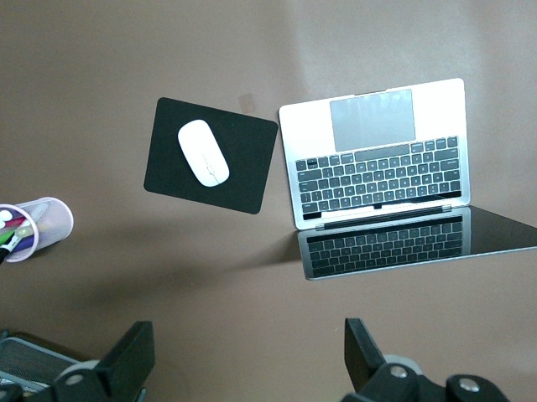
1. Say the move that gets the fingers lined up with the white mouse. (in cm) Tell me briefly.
10.8cm left and 13.0cm up in the gripper's frame.
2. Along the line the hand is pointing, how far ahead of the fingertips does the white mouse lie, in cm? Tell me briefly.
37.6cm more.
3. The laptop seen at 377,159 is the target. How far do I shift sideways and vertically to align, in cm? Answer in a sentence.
It needs 18.8cm right and 10.4cm up.
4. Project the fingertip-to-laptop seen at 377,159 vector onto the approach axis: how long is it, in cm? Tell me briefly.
Estimated 39.0cm.
